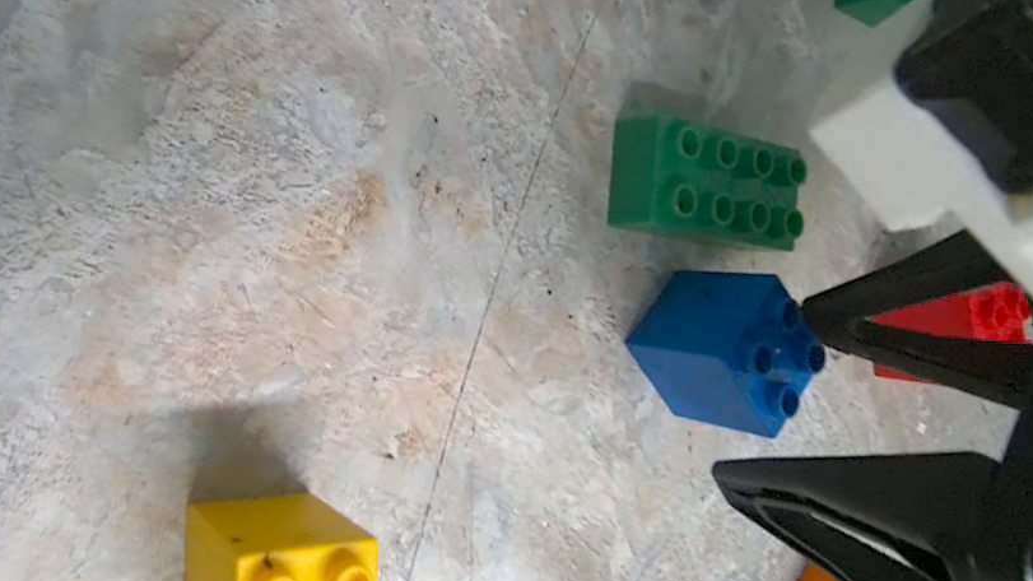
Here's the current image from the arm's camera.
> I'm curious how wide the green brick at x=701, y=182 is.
3.1 cm
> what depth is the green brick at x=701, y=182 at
26.2 cm
